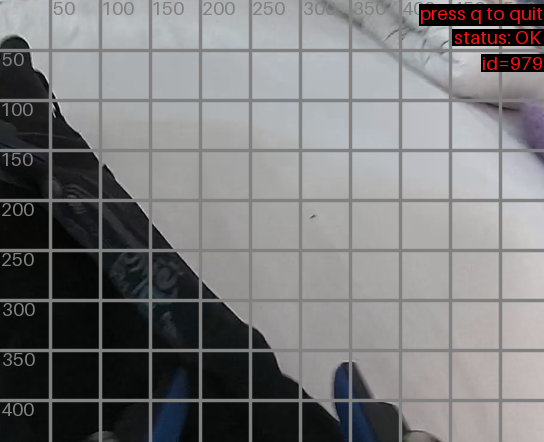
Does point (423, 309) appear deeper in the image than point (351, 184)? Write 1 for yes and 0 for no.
0
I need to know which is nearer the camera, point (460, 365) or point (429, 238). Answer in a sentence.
The nearer one is point (460, 365).
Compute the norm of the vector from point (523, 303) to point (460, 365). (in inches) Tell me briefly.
Close to 5.8 inches.
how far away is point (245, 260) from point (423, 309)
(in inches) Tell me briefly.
Around 6.0 inches.
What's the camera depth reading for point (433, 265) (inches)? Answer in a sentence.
I'd say 12.7 inches.
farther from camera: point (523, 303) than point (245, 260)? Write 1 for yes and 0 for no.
1
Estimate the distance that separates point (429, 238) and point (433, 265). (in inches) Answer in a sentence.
They're about 1.4 inches apart.
